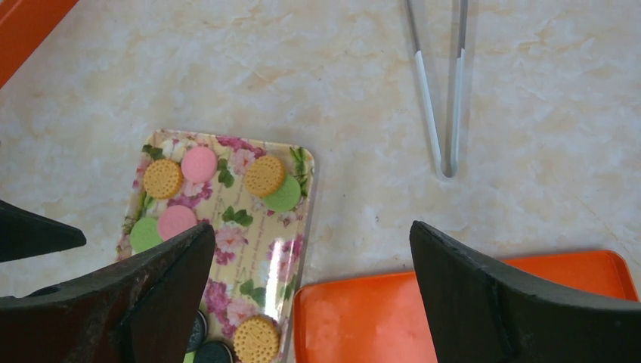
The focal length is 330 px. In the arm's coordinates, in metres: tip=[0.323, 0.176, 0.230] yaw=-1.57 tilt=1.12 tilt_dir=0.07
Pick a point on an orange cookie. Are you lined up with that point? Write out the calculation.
Orange cookie: at (163, 174)
Spot straight below the gripper: (343, 251)
Gap right in the picture: about -0.211 m
Gap up in the picture: about 0.089 m
Picture right, in the arm's axes = (cos(yaw), sin(yaw)) = (cos(-1.57), sin(-1.57)) = (0.001, -1.000)
Picture up, in the arm's axes = (-sin(yaw), cos(yaw)) = (1.000, 0.001)
Move = gap right * picture right + gap up * picture up = -0.211 * (0.001, -1.000) + 0.089 * (1.000, 0.001) = (0.089, 0.211) m
Target = tip + move = (0.323, 0.176) + (0.089, 0.211) = (0.412, 0.387) m
Distance to move = sqrt(0.089^2 + 0.211^2) = 0.229 m
Lined up (within 0.02 m)? 0.229 >= 0.02, so no
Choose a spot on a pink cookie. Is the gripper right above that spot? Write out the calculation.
Pink cookie: at (199, 164)
Spot straight below the gripper: (343, 251)
Gap right in the picture: about -0.169 m
Gap up in the picture: about 0.101 m
Picture right, in the arm's axes = (cos(yaw), sin(yaw)) = (cos(-1.57), sin(-1.57)) = (0.001, -1.000)
Picture up, in the arm's axes = (-sin(yaw), cos(yaw)) = (1.000, 0.001)
Move = gap right * picture right + gap up * picture up = -0.169 * (0.001, -1.000) + 0.101 * (1.000, 0.001) = (0.101, 0.169) m
Target = tip + move = (0.323, 0.176) + (0.101, 0.169) = (0.424, 0.345) m
Distance to move = sqrt(0.101^2 + 0.169^2) = 0.197 m
Lined up (within 0.02 m)? 0.197 >= 0.02, so no
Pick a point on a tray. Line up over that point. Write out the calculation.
Tray: at (250, 289)
Spot straight below the gripper: (343, 251)
Gap right in the picture: about -0.103 m
Gap up in the picture: about -0.041 m
Picture right, in the arm's axes = (cos(yaw), sin(yaw)) = (cos(-1.57), sin(-1.57)) = (0.001, -1.000)
Picture up, in the arm's axes = (-sin(yaw), cos(yaw)) = (1.000, 0.001)
Move = gap right * picture right + gap up * picture up = -0.103 * (0.001, -1.000) + (-0.041) * (1.000, 0.001) = (-0.041, 0.103) m
Target = tip + move = (0.323, 0.176) + (-0.041, 0.103) = (0.282, 0.279) m
Distance to move = sqrt((-0.041)^2 + 0.103^2) = 0.111 m
Lined up to begin with (within 0.02 m)? 0.111 >= 0.02, so no
